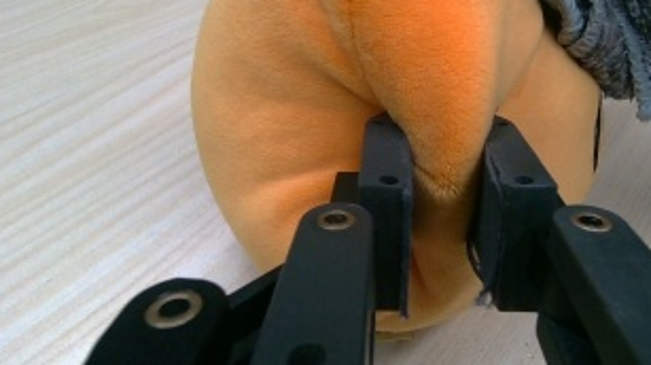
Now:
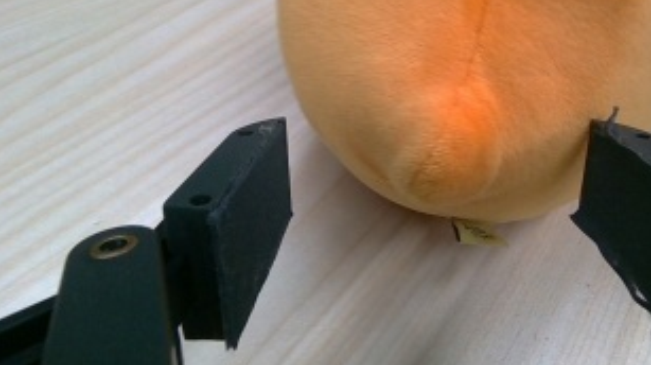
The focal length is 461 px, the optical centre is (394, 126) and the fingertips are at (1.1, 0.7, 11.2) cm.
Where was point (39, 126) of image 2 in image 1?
[11, 186]
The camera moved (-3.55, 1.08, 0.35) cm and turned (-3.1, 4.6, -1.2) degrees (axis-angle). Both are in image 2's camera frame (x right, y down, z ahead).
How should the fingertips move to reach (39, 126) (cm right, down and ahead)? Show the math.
Match in image 1: (11, 186)
Lens distortion: small
With the camera's turn undone = (11, 186) rotated by (3.1, -4.6, 1.2) degrees = (-55, 155)
Disparity in x = -55 - 39 = -94 px
Pixels from centre = -55 - 394 = -449 px
Depth = (focal length · move right - pixels from centre · move ahead) / disparity = (461 · (-3.55) - (-449) · 0.35) / (-94) = (-1636.55 - (-157.15)) / (-94) = -1479.4 / (-94) = 15.7 cm
Right of the camera ≈ -12.3 cm
Down from the camera ≈ 0.0 cm
From the fingertips = (right, down, depth) - fingertips = (-12.3, 0.0, 15.7) - (1.1, 0.7, 11.2) = (-13.4, -0.7, 4.5) cm
Between the fingers? no
